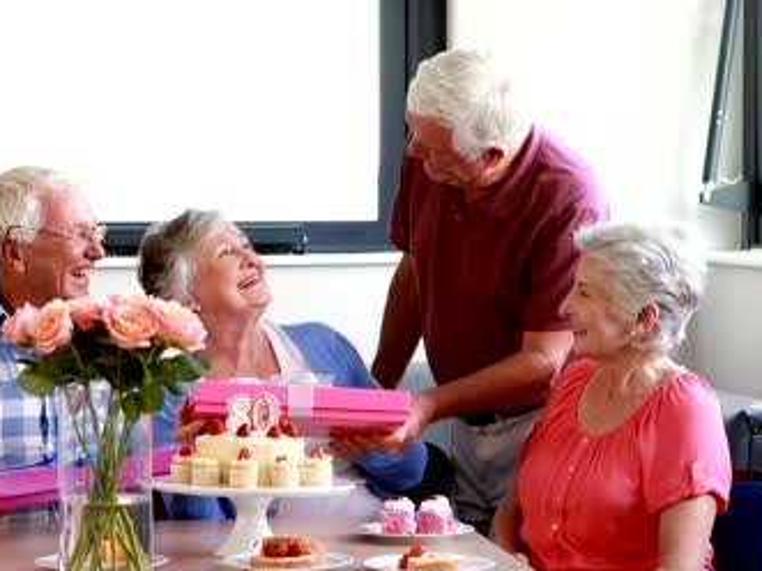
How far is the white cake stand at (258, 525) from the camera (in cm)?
302.9
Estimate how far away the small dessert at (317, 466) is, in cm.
302.3
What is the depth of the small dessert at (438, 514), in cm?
315.2
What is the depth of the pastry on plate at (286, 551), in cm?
289.1
